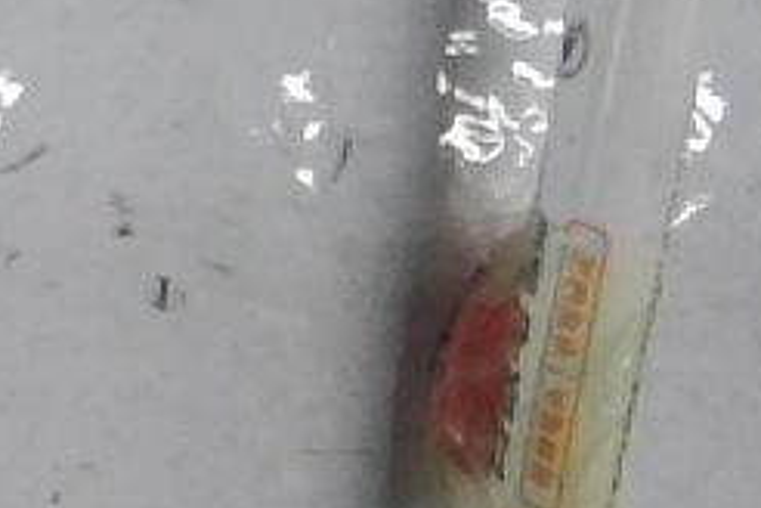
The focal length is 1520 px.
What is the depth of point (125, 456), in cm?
16.9
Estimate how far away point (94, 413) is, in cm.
16.6
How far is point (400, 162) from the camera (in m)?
0.176
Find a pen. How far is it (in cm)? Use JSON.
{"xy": [536, 385], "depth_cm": 17.2}
